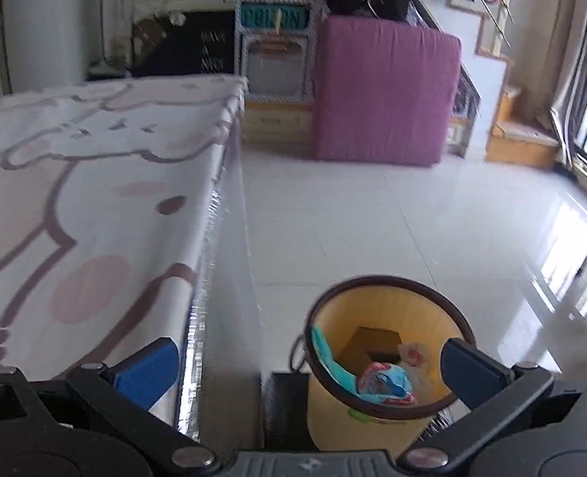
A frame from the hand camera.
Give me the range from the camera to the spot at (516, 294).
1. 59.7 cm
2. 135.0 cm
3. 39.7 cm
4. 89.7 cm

2.

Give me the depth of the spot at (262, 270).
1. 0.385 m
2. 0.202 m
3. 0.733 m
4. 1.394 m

4.

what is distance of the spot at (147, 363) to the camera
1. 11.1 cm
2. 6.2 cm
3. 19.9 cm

1.

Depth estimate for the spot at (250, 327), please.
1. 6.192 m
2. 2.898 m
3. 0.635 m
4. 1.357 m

3.

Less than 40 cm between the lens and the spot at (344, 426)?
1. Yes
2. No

2.

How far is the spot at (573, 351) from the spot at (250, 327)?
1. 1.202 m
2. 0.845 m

1.

